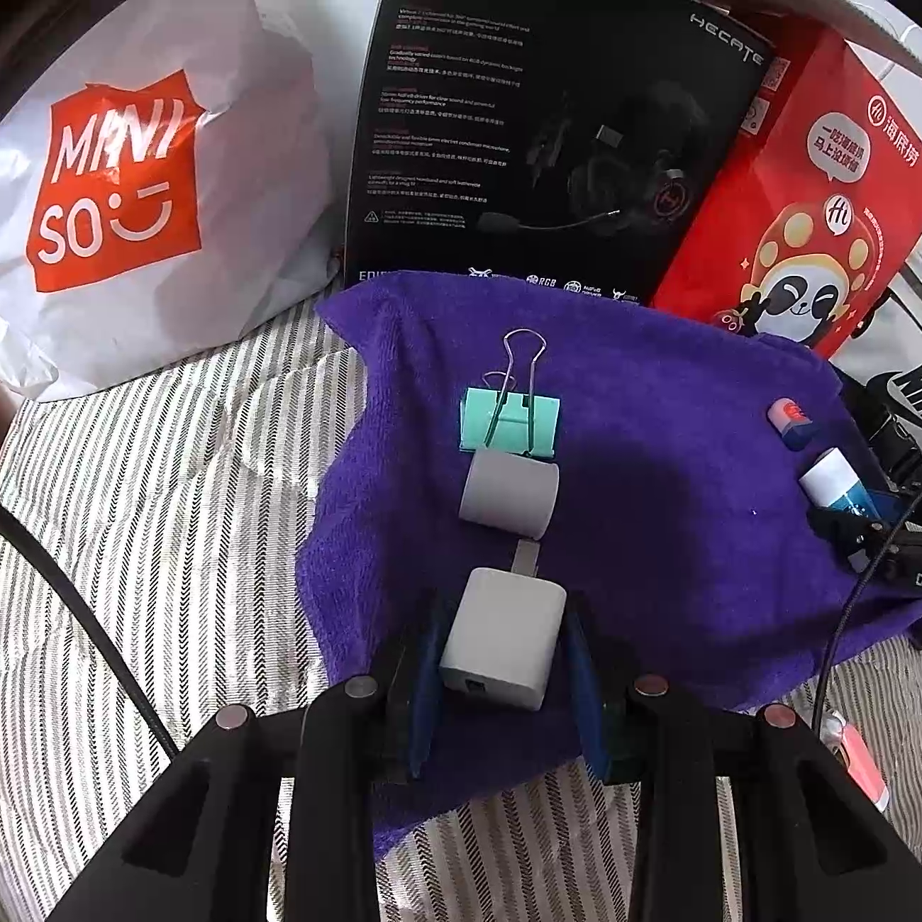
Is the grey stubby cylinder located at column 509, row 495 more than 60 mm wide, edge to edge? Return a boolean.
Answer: False
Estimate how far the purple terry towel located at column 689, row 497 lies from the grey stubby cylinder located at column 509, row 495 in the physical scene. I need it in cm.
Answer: They're about 10.6 cm apart.
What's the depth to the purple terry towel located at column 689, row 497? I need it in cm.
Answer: I'd say 20.5 cm.
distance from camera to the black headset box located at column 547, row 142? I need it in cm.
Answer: That's 17.2 cm.
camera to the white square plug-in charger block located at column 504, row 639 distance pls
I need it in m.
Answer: Estimated at 0.099 m.
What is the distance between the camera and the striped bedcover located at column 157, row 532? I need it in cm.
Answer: That's 13.6 cm.
